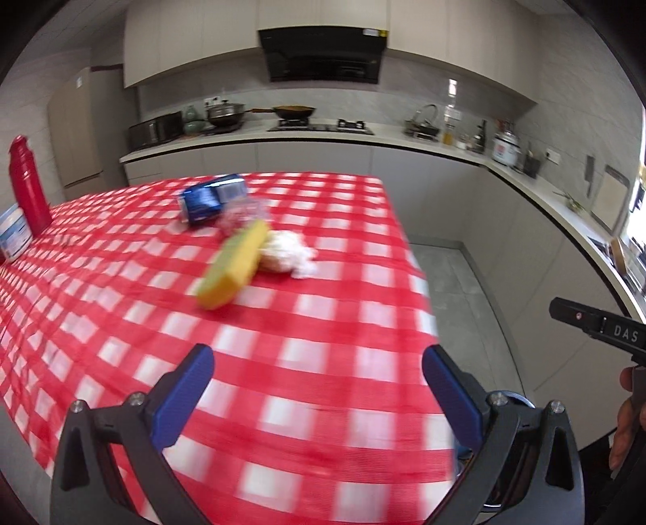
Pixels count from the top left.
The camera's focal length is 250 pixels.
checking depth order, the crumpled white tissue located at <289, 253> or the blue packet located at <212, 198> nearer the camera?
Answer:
crumpled white tissue
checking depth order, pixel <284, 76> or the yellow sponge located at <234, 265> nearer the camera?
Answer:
yellow sponge located at <234, 265>
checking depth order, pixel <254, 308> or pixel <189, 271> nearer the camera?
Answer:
pixel <254, 308>
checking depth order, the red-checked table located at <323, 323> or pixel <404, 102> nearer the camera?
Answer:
red-checked table located at <323, 323>
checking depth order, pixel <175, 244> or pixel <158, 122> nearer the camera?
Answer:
pixel <175, 244>
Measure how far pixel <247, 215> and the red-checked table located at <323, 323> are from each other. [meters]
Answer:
0.165
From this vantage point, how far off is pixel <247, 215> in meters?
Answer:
0.293
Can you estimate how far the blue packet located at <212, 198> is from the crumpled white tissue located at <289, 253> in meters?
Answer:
0.182
